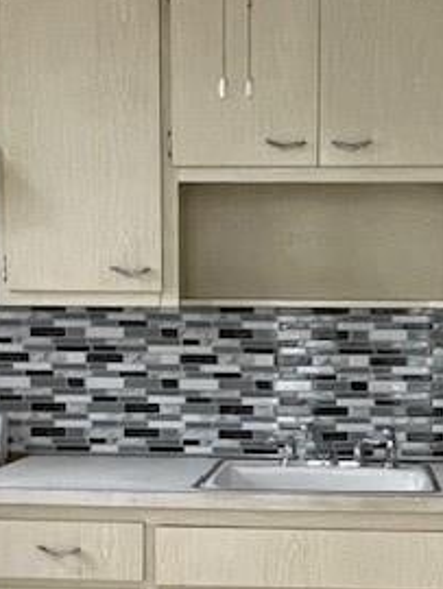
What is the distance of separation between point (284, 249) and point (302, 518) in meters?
0.90

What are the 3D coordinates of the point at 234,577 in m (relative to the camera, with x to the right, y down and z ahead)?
(0.03, 0.67, 2.61)

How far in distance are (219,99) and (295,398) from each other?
0.86 meters

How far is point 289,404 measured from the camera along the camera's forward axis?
10.4ft

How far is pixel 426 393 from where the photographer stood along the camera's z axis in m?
3.12

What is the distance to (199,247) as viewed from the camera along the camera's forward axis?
3215 millimetres

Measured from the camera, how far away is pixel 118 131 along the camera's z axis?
294cm

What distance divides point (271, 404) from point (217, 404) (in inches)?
6.2

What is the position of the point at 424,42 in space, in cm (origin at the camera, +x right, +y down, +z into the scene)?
(51, -63, 284)

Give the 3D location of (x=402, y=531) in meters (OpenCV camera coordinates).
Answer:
(0.42, 0.55, 2.56)

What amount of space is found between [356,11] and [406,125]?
307mm

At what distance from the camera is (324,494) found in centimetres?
258

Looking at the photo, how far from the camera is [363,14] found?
113 inches

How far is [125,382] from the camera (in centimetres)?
323

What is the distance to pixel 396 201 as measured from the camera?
316cm

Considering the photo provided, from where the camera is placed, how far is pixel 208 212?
10.6 feet

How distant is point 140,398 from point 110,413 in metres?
0.10

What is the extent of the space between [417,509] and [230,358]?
84 centimetres
